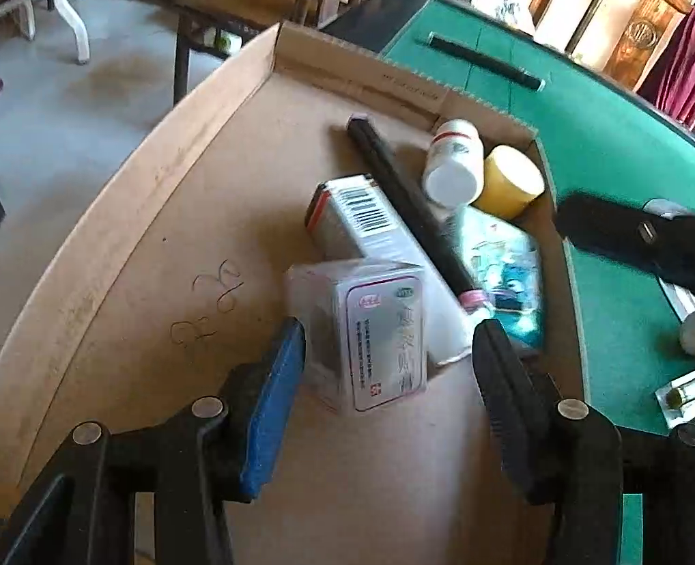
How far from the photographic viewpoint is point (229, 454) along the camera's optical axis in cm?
7.5

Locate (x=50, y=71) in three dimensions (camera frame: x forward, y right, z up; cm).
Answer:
(131.3, -131.6, 83.9)

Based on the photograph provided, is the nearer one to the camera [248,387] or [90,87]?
[248,387]

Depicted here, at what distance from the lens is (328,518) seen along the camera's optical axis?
13.8 centimetres

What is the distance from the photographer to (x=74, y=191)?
3.495ft

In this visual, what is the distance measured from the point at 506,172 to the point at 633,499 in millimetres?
208

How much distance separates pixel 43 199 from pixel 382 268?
130.5 centimetres

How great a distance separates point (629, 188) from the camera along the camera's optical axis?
13.78 inches

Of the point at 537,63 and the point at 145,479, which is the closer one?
the point at 145,479

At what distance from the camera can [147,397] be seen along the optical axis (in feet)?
0.467

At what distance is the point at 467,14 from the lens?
54.0 cm

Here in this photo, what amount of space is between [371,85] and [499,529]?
0.278 meters

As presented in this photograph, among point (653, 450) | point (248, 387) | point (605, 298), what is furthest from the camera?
point (605, 298)

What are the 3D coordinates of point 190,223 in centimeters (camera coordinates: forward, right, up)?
(18.9, -7.5, 2.6)

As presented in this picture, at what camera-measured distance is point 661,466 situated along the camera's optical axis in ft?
0.197

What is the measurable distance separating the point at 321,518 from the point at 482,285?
125 millimetres

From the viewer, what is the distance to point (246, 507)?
0.435 feet

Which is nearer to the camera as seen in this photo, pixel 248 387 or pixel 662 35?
pixel 248 387

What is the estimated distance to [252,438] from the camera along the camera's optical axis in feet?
0.255

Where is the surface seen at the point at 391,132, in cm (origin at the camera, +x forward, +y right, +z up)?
(27.6, 2.9, 10.3)

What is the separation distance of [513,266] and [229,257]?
141 millimetres

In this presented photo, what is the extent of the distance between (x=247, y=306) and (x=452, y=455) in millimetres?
107

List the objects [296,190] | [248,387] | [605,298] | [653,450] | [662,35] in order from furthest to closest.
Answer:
[662,35] > [605,298] > [296,190] > [248,387] > [653,450]
